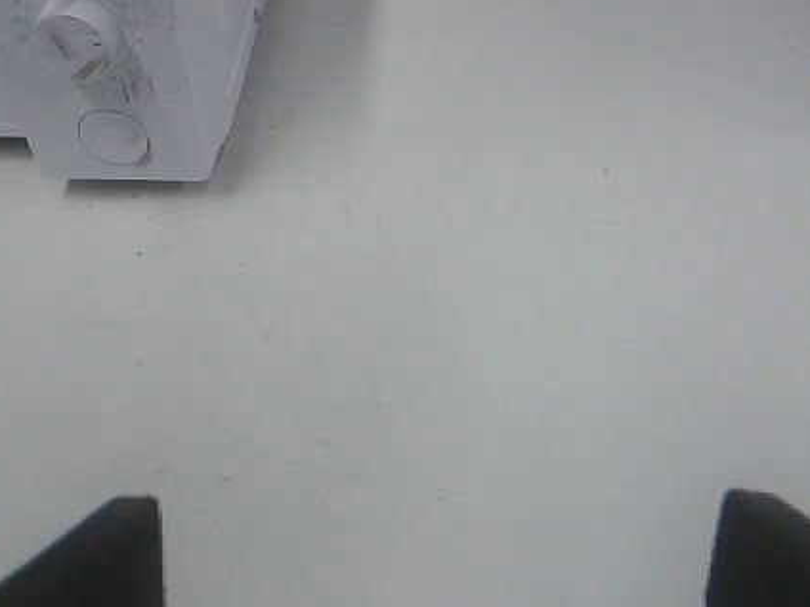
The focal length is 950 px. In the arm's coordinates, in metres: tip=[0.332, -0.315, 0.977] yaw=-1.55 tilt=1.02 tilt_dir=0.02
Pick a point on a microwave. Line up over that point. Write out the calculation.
Microwave: at (153, 65)
Going straight down, the gripper lands: below the image
Error right in the image ≈ -0.131 m
Error up in the image ≈ 0.335 m
Image right, in the arm's axes = (cos(yaw), sin(yaw)) = (cos(-1.55), sin(-1.55)) = (0.021, -1.000)
Image up, in the arm's axes = (-sin(yaw), cos(yaw)) = (1.000, 0.021)
Move = error right · image right + error up · image up = -0.131 · (0.021, -1.000) + 0.335 · (1.000, 0.021) = (0.332, 0.138) m
Goal = tip + move = (0.332, -0.315) + (0.332, 0.138) = (0.664, -0.177) m
Length of the move = √(0.332² + 0.138²) = 0.360 m
Lined up before moving (within 0.02 m)? 0.360 ≥ 0.02, so no
